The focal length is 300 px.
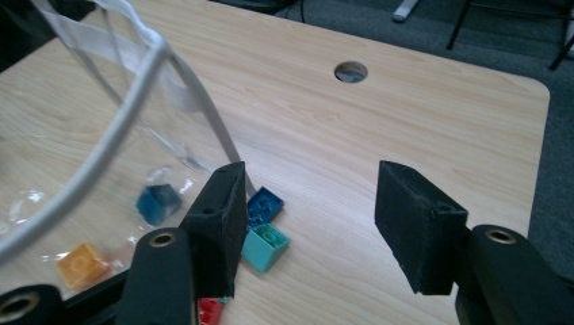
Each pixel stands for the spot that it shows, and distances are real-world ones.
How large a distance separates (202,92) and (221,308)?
0.195 m

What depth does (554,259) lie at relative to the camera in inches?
35.15

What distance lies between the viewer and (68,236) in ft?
1.074

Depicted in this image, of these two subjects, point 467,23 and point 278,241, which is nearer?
point 278,241

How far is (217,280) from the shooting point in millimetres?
71

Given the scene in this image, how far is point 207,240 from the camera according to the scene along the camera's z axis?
6.8 cm

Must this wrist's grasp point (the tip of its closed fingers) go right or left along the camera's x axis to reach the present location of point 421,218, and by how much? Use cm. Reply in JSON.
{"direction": "right", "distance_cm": 2.4}

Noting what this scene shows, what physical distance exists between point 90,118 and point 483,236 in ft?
1.645

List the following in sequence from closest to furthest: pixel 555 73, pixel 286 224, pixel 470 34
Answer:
pixel 286 224, pixel 555 73, pixel 470 34

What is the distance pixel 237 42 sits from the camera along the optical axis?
50.0 cm

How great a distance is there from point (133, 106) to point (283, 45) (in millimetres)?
394

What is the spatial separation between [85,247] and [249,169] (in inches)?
7.26

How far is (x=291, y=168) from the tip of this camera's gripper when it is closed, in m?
0.239

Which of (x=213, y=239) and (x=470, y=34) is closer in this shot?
(x=213, y=239)

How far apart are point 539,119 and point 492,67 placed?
3.989ft

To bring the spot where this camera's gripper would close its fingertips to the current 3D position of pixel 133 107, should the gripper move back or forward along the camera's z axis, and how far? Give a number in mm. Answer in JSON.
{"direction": "forward", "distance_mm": 24}

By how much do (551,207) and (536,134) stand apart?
2.942 feet

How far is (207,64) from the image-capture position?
47.5 centimetres

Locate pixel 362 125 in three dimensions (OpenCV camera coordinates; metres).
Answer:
(0.097, -0.048, 0.378)

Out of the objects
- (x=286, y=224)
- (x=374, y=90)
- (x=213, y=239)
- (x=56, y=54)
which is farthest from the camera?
(x=56, y=54)

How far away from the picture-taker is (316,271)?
284 mm

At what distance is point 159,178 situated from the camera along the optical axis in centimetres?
36.0

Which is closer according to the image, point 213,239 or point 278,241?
point 213,239

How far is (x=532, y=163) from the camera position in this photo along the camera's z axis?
32.7 cm

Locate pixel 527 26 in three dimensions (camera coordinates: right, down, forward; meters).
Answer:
(1.214, -0.687, 1.473)

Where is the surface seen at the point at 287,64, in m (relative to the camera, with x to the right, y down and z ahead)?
(0.002, -0.153, 0.458)

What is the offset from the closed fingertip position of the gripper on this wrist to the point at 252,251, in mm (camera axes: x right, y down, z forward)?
(-41, 77, 166)
